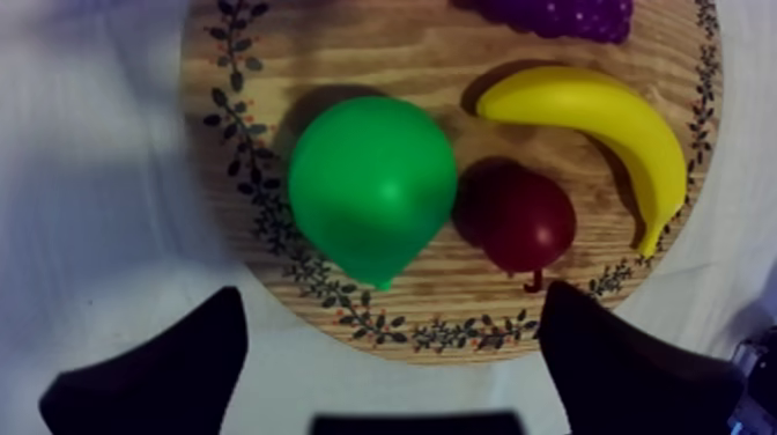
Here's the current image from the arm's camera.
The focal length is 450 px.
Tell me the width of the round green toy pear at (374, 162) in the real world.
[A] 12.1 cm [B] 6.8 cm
B
